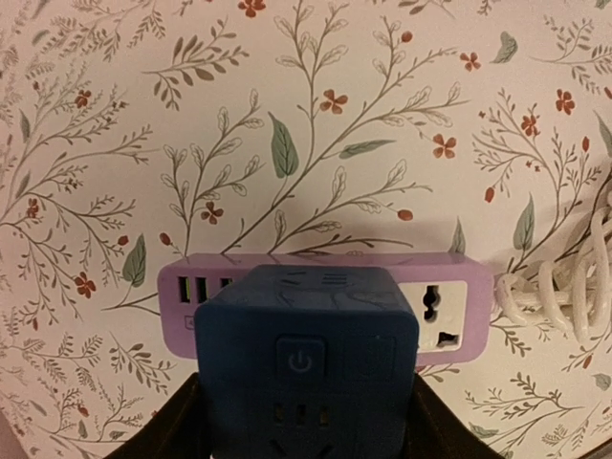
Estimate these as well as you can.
I want to know how far the blue adapter at <306, 326> is from the camera. Give it in mm.
Answer: 77mm
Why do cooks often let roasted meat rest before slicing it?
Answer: Resting helps the meat keep more of its juices when it is cut.
From the camera's point of view, which is nearer: the floral table at <335, 143> or the purple power strip at <450, 321>?
Answer: the purple power strip
Guess how far the spot at <183, 163> is from the lens. Give it in mm.
Answer: 171mm
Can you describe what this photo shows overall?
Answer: A gripper holds a dark blue, boxy device with a power symbol above a purple and white power strip. The strip lies on a pale surface patterned with leafy stems and small reddish flowers, and a coiled white cable is at the right.
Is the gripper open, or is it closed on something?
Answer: It is closed around the object it is holding.
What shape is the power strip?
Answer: It is a long rectangle with rounded corners.
